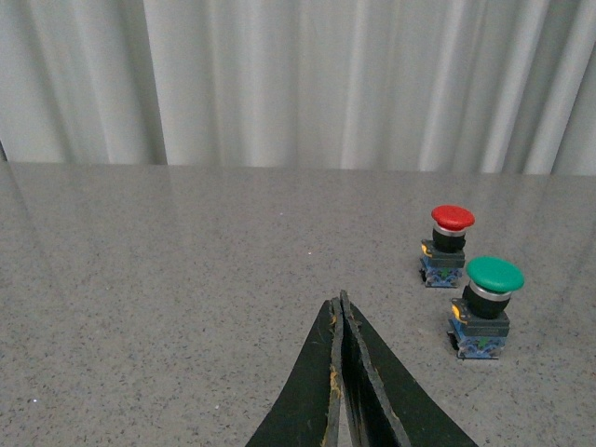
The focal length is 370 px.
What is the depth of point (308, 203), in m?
0.55
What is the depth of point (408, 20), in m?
0.57
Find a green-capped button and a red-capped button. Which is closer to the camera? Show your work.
Green-capped button: at (497, 275), depth ≈ 25.9 cm
Red-capped button: at (452, 218), depth ≈ 34.0 cm
Comparison: 25.9 < 34.0
Closer: green-capped button
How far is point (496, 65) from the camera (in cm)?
59.9
